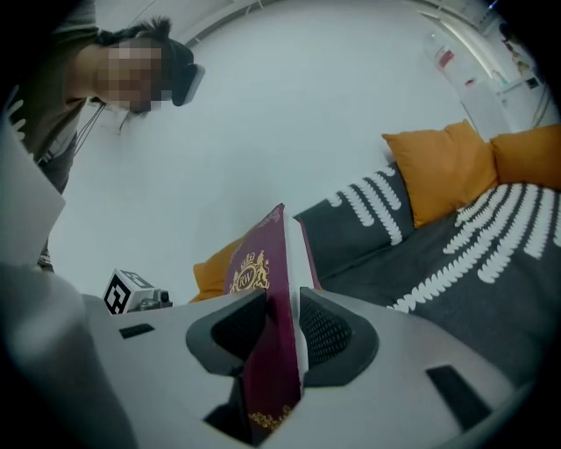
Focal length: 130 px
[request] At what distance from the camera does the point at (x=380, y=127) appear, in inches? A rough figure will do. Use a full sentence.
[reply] The depth of the point at (x=380, y=127) is 18in.
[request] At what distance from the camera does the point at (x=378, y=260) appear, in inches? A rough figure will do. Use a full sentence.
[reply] The depth of the point at (x=378, y=260) is 16in.
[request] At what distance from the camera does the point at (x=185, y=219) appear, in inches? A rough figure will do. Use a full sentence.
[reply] The depth of the point at (x=185, y=219) is 29in.
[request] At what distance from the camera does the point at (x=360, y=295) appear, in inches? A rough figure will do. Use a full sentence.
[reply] The depth of the point at (x=360, y=295) is 13in.
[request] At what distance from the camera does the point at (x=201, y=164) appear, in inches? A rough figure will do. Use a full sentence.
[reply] The depth of the point at (x=201, y=164) is 27in.
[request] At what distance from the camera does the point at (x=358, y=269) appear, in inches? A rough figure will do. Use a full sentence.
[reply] The depth of the point at (x=358, y=269) is 17in.
